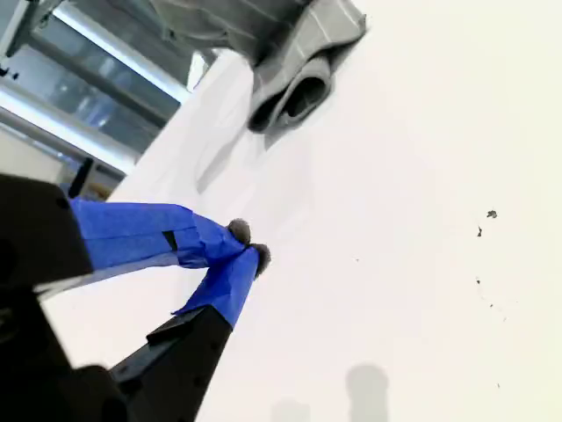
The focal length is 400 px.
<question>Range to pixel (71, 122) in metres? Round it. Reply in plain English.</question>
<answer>Pixel (71, 122) appears at a camera distance of 2.12 meters.</answer>
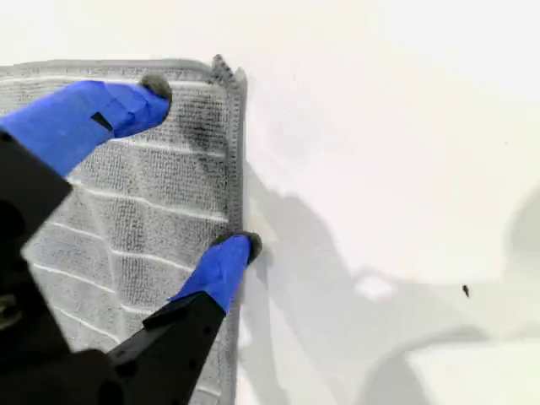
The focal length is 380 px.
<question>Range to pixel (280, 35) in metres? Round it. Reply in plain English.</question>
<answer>Pixel (280, 35) appears at a camera distance of 0.12 meters.</answer>
